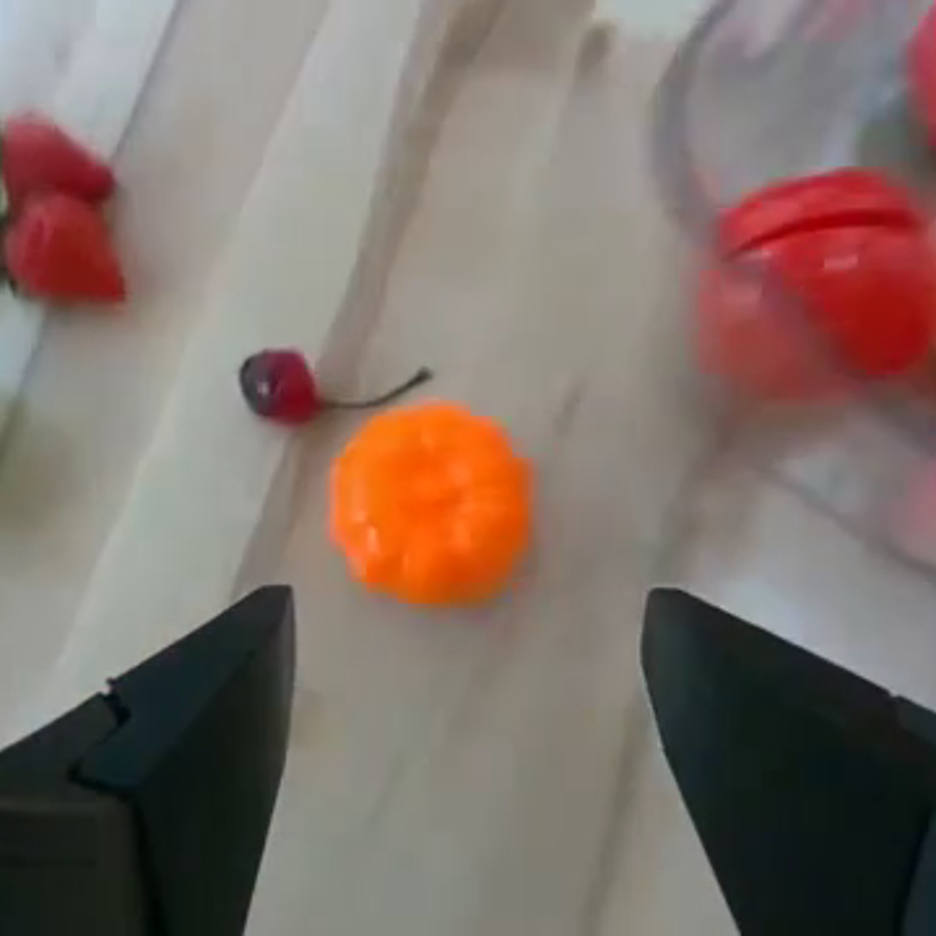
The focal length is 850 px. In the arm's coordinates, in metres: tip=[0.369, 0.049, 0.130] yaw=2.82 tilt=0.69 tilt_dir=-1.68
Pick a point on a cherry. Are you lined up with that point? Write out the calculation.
Cherry: pixel (284, 386)
Going straight down, the gripper lands at: (514, 690)
Error right in the image ≈ -0.059 m
Error up in the image ≈ 0.083 m
Image right, in the arm's axes = (cos(yaw), sin(yaw)) = (cos(2.82), sin(2.82)) = (-0.949, 0.316)
Image up, in the arm's axes = (-sin(yaw), cos(yaw)) = (-0.316, -0.949)
Move = error right × image right + error up × image up = -0.059 × (-0.949, 0.316) + 0.083 × (-0.316, -0.949) = (0.030, -0.097) m
New position = tip + move = (0.369, 0.049) + (0.030, -0.097) = (0.399, -0.048) m
Length of the move = √(0.030² + (-0.097)²) = 0.102 m
Lined up (within 0.02 m)? 0.102 ≥ 0.02, so no
